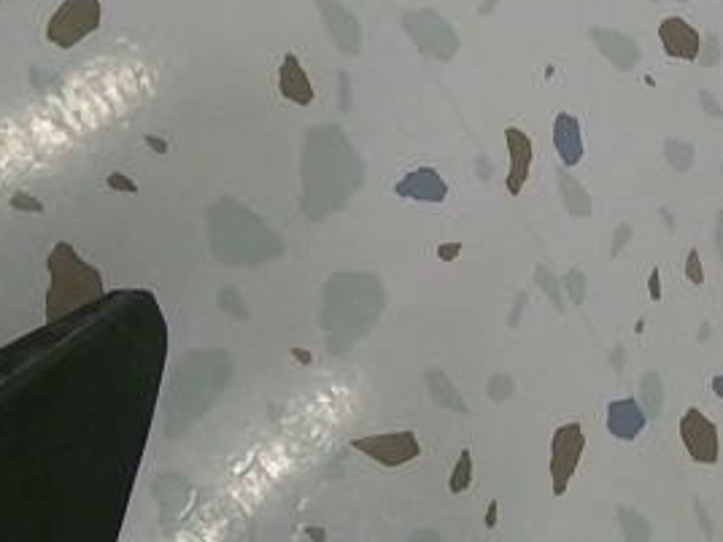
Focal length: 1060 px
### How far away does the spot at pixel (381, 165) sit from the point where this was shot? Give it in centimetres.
26.4 cm from the camera.

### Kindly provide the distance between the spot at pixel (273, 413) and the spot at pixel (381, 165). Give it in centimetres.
About 6.6 cm.

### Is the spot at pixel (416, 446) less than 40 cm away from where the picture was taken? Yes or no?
Yes.

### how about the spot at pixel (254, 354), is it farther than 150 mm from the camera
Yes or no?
Yes.

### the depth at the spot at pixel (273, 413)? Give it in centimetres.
The depth is 23.9 cm.

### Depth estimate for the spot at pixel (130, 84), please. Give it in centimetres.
Roughly 23.0 cm.

